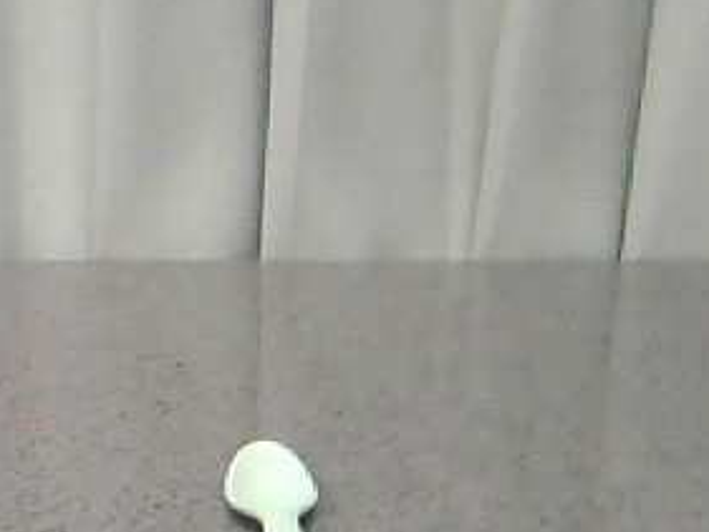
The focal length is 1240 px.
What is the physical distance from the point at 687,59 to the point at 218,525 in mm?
483

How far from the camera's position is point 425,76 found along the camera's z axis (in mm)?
780

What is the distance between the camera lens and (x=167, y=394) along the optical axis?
54.5 centimetres

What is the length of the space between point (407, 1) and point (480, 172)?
11.5 cm

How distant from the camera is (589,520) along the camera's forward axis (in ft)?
1.506

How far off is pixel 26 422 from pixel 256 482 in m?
0.121

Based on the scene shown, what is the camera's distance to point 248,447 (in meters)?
0.464

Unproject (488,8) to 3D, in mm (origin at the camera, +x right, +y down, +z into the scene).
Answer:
(78, -153, 773)

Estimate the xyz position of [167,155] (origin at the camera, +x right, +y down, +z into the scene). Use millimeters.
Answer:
(-113, -68, 756)

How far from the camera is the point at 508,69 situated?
0.773 metres

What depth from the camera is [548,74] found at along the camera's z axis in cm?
77.9

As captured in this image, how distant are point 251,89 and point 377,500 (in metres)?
0.363

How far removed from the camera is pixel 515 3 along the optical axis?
76.2 centimetres

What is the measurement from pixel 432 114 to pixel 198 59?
0.150 metres

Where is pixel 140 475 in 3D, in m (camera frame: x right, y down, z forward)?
(-0.081, 0.080, 0.464)

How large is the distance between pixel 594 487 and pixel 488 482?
4.0 centimetres

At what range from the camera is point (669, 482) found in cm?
49.5

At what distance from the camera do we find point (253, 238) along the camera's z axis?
778 mm
